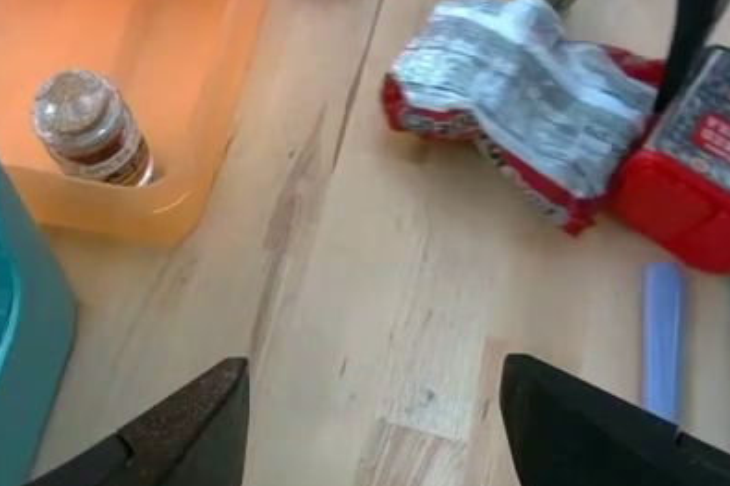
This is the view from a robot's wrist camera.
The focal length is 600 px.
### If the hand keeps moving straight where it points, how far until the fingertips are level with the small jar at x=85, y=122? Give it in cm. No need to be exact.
roughly 15 centimetres

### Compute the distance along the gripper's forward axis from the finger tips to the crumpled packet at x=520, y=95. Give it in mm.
roughly 188 millimetres

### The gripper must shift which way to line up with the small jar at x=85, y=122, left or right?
left

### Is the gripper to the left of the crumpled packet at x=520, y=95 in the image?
yes

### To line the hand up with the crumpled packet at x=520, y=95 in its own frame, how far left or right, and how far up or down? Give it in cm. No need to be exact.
8 centimetres right, 4 centimetres up

